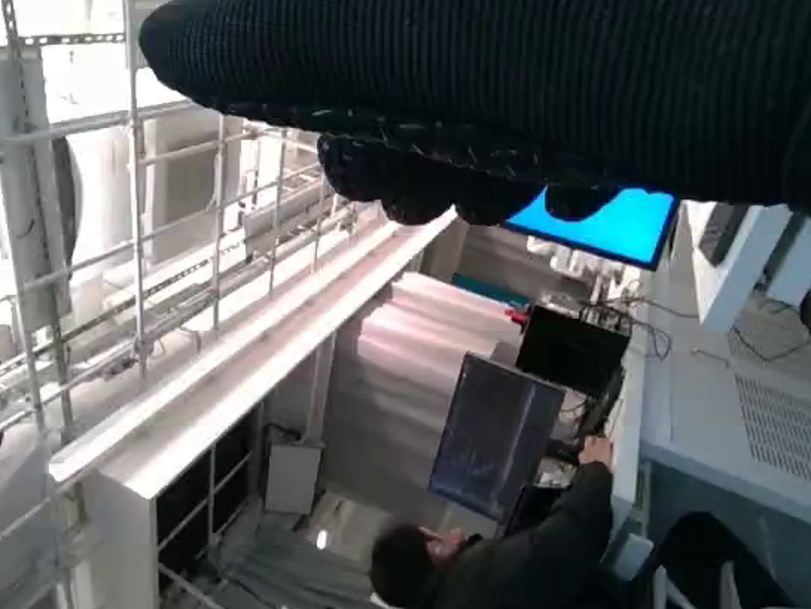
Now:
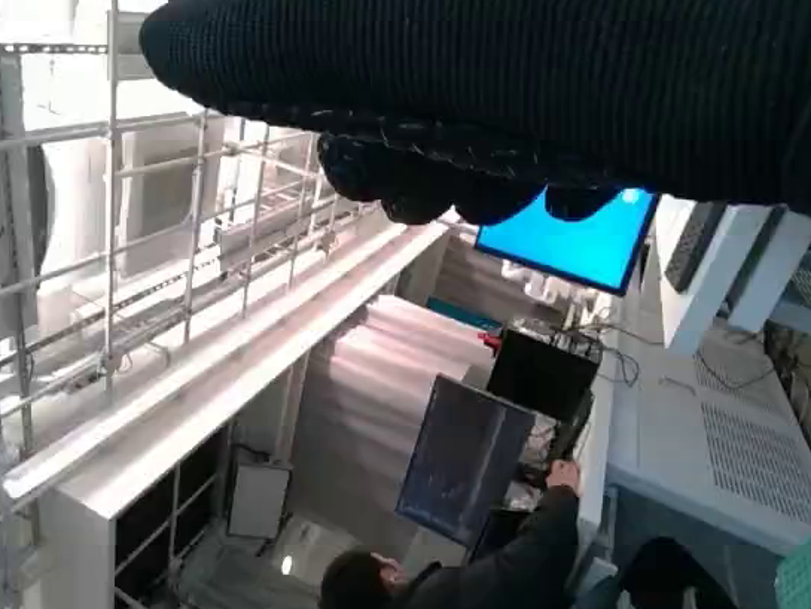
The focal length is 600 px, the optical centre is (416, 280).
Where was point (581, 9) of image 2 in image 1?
on the gripper
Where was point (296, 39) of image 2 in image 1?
on the gripper
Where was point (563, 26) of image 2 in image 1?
on the gripper
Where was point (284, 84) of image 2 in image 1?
on the gripper
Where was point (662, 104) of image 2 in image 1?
on the gripper
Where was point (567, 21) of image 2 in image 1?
on the gripper
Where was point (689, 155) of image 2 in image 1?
on the gripper
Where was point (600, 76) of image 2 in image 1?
on the gripper
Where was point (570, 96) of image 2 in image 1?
on the gripper
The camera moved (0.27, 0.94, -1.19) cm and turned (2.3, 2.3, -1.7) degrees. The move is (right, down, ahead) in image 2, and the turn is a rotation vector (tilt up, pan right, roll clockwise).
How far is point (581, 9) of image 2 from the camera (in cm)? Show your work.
Same point in image 1: it moves with the camera, so can't triangulate
Estimated depth ≈ 5.8 cm
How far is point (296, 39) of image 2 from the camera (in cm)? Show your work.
Same point in image 1: it moves with the camera, so can't triangulate
Estimated depth ≈ 6.9 cm
